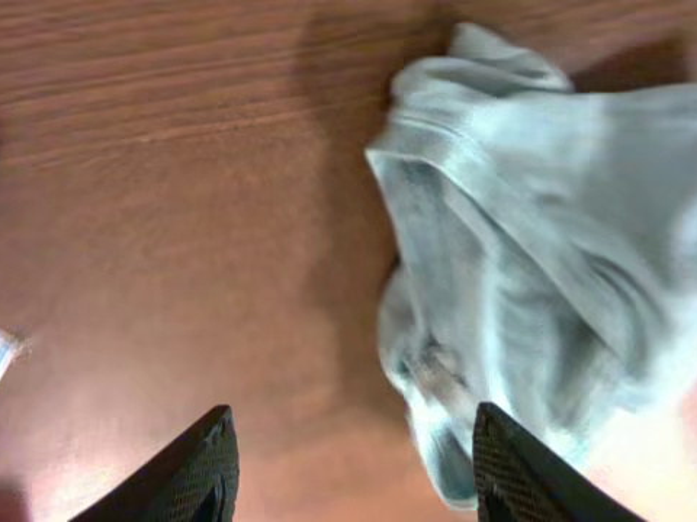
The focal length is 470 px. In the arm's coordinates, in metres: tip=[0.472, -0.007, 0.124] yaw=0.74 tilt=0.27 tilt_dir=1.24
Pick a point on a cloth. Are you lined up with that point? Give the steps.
Cloth: at (597, 210)
Spot straight below the gripper: (287, 241)
Gap right in the picture ≈ 0.138 m
Gap up in the picture ≈ 0.018 m
Picture right, in the arm's axes = (cos(yaw), sin(yaw)) = (cos(0.74), sin(0.74)) = (0.738, 0.674)
Picture up, in the arm's axes = (-sin(yaw), cos(yaw)) = (-0.674, 0.738)
Move = gap right × picture right + gap up × picture up = 0.138 × (0.738, 0.674) + 0.018 × (-0.674, 0.738) = (0.090, 0.106) m
Target = tip + move = (0.472, -0.007) + (0.090, 0.106) = (0.562, 0.099) m
Length of the move = √(0.090² + 0.106²) = 0.139 m
Lined up (within 0.02 m)? 0.139 ≥ 0.02, so no
